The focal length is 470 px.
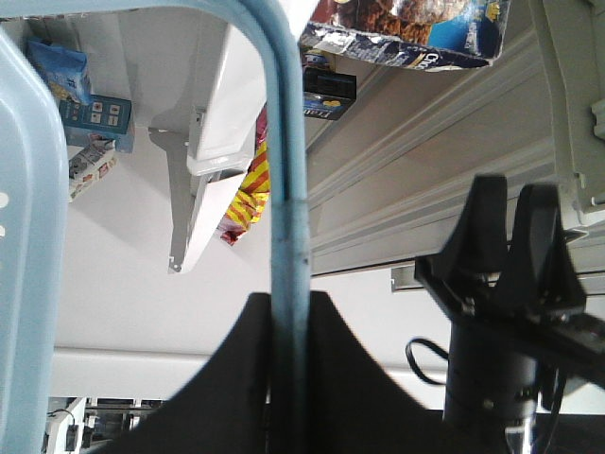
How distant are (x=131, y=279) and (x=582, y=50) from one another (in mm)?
1147

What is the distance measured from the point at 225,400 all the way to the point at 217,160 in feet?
0.796

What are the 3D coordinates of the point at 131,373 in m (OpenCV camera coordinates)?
(-0.414, 0.433, 1.222)

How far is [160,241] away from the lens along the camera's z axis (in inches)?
51.42

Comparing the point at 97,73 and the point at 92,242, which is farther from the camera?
the point at 92,242

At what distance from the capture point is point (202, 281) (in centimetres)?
131.9

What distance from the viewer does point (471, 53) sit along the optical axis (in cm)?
26.2

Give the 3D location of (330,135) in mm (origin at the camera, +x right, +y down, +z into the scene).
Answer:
(88, -159, 1038)

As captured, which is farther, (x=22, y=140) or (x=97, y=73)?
(x=97, y=73)

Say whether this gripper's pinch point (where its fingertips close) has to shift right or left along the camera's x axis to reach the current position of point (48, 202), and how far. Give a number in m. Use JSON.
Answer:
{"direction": "left", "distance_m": 0.121}

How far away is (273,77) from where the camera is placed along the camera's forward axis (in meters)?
0.097

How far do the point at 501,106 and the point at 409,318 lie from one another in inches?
41.25

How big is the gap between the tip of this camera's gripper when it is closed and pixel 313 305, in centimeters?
1.5

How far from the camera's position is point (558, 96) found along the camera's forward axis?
0.399 metres

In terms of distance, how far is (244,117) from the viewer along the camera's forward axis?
0.257 meters

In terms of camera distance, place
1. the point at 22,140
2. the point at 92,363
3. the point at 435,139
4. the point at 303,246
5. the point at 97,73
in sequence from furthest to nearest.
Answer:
1. the point at 92,363
2. the point at 97,73
3. the point at 435,139
4. the point at 22,140
5. the point at 303,246

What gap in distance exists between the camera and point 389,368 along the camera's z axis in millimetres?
1396

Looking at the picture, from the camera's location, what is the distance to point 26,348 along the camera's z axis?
0.741ft

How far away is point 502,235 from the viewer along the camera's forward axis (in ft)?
1.059

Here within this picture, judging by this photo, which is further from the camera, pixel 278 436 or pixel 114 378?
pixel 114 378

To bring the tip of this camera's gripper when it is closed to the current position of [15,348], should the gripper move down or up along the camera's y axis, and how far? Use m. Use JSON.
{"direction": "down", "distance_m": 0.038}

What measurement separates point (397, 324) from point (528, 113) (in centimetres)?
107.1

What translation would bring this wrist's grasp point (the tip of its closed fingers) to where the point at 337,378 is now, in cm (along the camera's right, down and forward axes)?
(0.8, -0.1, -4.0)

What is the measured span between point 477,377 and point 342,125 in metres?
0.710

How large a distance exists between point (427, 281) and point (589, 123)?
0.653 ft

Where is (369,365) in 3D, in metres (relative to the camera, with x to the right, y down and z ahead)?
(0.014, 0.029, 0.085)

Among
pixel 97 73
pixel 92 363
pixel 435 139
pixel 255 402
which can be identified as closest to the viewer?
pixel 255 402
